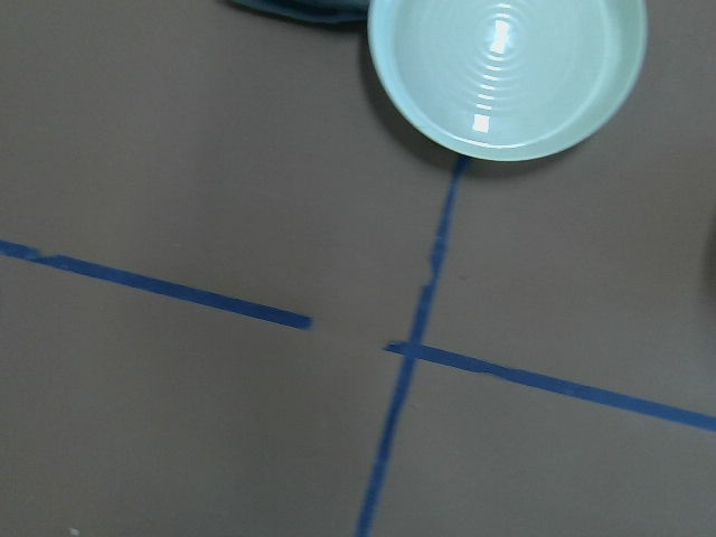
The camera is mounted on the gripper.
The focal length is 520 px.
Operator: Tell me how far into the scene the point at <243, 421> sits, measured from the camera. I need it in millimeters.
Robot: 357 mm
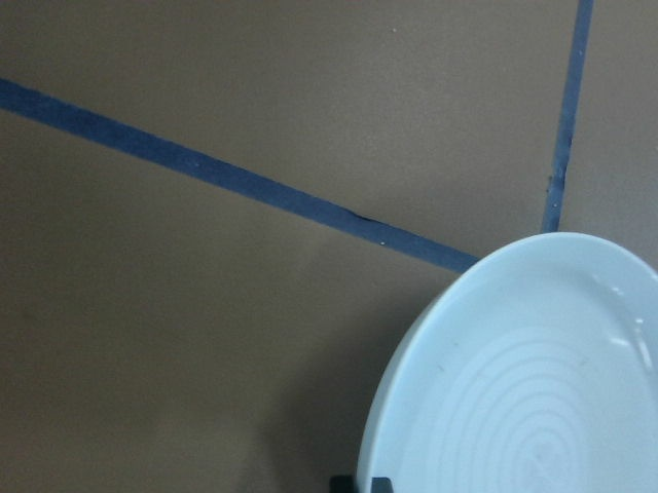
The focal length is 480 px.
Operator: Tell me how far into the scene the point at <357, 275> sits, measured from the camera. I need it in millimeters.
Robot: 192 mm
